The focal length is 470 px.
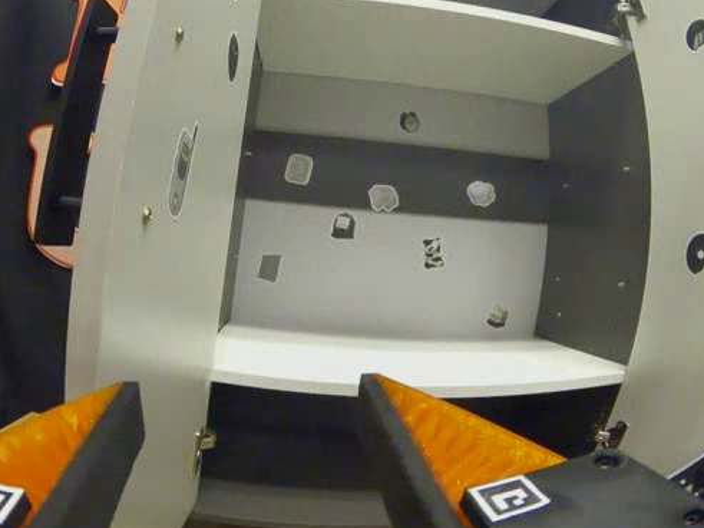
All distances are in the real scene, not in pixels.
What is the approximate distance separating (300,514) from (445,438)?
1.780 ft

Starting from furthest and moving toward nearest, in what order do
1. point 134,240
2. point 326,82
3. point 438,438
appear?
point 326,82, point 134,240, point 438,438

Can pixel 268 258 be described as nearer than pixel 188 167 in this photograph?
No

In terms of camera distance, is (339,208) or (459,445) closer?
(459,445)

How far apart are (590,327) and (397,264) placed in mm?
310

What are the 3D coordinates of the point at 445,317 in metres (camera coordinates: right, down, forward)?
(0.147, 0.098, 0.706)

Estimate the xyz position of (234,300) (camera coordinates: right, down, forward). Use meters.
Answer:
(-0.171, 0.065, 0.667)

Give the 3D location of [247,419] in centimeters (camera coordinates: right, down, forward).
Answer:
(-16.8, 32.2, 76.7)

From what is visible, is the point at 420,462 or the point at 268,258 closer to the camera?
the point at 420,462

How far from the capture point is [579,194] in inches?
24.77

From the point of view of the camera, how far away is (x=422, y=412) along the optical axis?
5.28 inches

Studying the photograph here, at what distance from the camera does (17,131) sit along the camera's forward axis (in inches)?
29.86

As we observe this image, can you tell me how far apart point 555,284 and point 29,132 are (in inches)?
42.16

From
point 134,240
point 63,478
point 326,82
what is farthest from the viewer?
point 326,82

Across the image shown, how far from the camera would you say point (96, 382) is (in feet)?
0.465

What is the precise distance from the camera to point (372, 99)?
67.6 centimetres

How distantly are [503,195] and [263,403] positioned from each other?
558 millimetres

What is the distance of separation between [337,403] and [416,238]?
0.349 metres

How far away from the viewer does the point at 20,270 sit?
0.805m

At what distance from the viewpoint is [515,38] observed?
485 millimetres

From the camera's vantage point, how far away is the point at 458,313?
0.708 m

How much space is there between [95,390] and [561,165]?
0.722m

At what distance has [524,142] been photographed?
0.710 meters
